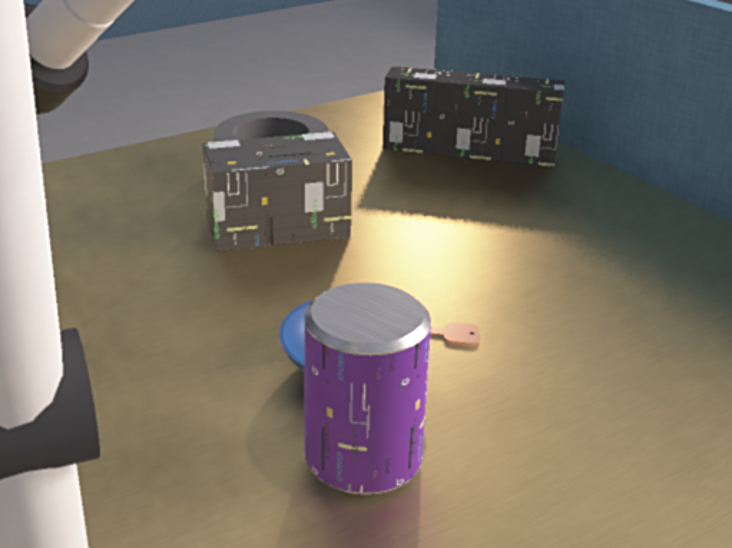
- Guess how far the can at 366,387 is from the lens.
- 55.5 cm from the camera.
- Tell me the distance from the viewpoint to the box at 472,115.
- The depth is 102.2 cm.
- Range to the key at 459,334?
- It's 75.0 cm away.
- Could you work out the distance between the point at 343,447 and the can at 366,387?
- Straight line: 4.7 cm.
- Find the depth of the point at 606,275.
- It's roughly 83.9 cm from the lens.
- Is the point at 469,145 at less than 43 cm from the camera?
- No.
